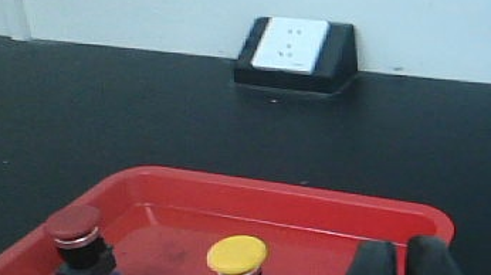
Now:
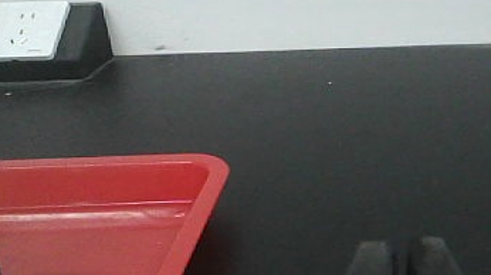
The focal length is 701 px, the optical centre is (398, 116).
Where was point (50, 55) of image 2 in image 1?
[309, 71]
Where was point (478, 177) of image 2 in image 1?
out of view
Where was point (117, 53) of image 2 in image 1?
[361, 68]
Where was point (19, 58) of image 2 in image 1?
[285, 70]
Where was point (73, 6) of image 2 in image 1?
[331, 26]
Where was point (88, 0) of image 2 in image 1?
[344, 21]
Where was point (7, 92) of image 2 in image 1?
[273, 99]
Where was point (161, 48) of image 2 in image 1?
[398, 69]
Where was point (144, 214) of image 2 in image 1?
hidden
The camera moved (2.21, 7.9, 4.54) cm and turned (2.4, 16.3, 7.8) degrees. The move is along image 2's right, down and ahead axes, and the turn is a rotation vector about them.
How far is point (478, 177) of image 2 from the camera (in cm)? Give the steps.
Same point in image 1: out of view, so can't triangulate
Depth by eye ~ 55.0 cm
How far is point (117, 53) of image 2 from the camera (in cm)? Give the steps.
Same point in image 1: (361, 68)
Lens distortion: small
With the camera's turn undone = (361, 68) rotated by (-2.4, -16.3, -7.8) degrees = (148, 116)
Shift in y = 116 - 53 = 63 px
Pixels from centre = 116 - 116 = 0 px
Depth = (focal length * move down - pixels from centre * move ahead) / shift = (701 * 7.9 - 0 * 4.54) / 63 = (5537.9 - 0) / 63 = 5537.9 / 63 = 87.9 cm
